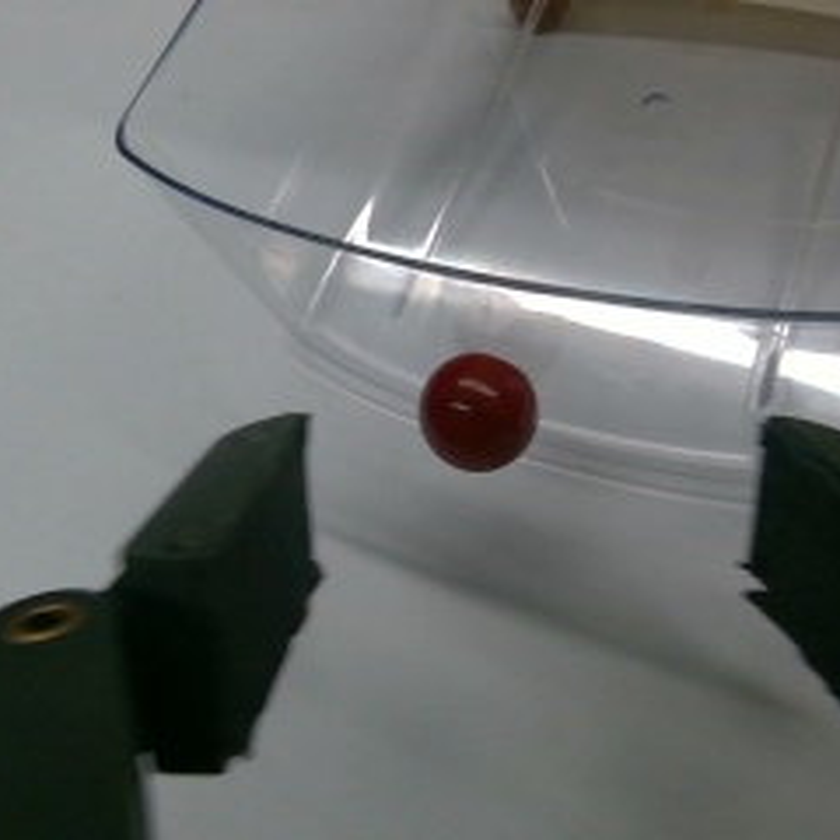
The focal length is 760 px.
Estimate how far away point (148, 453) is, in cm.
15.7
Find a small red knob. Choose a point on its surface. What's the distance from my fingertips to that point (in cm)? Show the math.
Where the fingertips would meet: at (531, 463), depth ≈ 11.2 cm
Small red knob: at (477, 411), depth ≈ 10.7 cm
Ahead = object depth - fingertip depth = 10.7 - 11.2 = -0.5 cm
Right of the fingertips ≈ -0.8 cm
Down from the fingertips ≈ -0.8 cm
Total distance = √(ahead² + right² + down²) = √((-0.5)² + (-0.8)² + (-0.8)²) = 1.2 cm
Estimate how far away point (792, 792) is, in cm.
10.6
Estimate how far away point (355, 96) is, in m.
0.211
